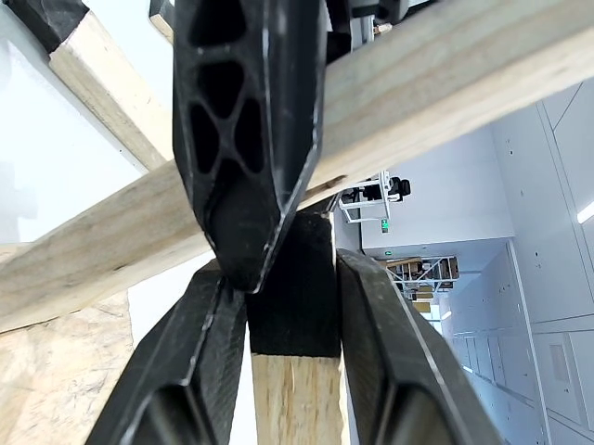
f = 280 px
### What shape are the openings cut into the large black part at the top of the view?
Rounded, irregular holes

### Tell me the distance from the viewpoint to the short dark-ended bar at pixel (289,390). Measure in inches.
about 3.6 inches

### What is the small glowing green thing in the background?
An exit sign

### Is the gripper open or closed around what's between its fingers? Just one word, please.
Closed

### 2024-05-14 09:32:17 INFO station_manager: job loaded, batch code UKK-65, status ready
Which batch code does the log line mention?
UKK-65

